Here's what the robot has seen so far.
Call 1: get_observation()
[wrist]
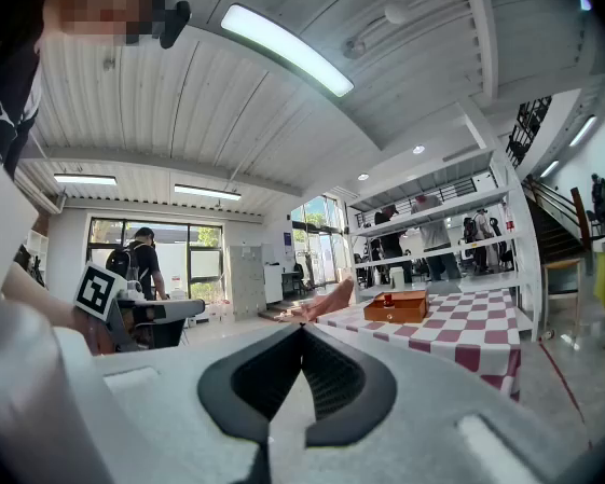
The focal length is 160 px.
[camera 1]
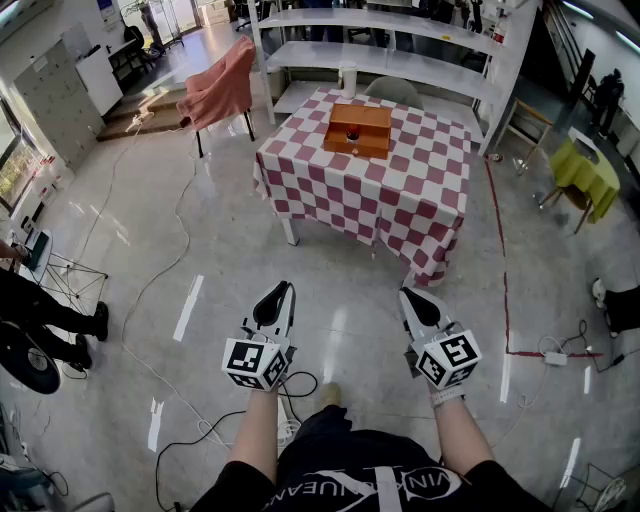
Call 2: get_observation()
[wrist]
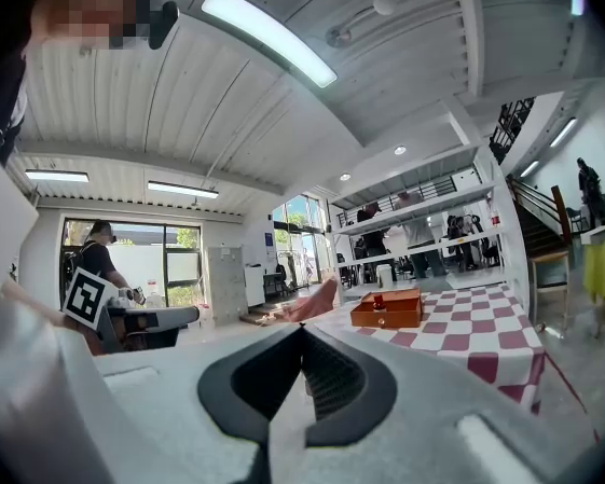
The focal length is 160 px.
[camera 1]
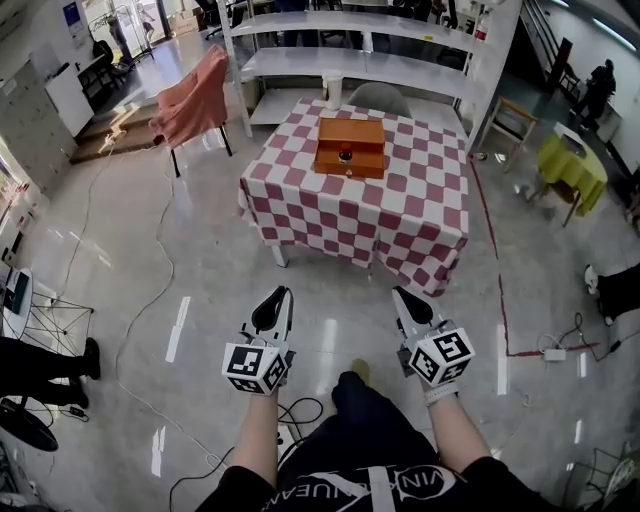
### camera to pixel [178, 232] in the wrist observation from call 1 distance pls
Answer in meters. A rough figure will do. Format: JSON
{"answer_m": 3.7}

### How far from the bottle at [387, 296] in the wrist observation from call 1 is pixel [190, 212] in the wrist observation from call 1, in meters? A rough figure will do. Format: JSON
{"answer_m": 4.6}

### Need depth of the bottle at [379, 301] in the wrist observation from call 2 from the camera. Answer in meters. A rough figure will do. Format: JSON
{"answer_m": 0.5}

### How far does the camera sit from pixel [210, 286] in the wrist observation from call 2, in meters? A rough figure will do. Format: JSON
{"answer_m": 3.4}

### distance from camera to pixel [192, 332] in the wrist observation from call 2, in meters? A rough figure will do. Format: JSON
{"answer_m": 2.8}

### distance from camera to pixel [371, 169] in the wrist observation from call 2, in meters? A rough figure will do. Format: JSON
{"answer_m": 6.5}

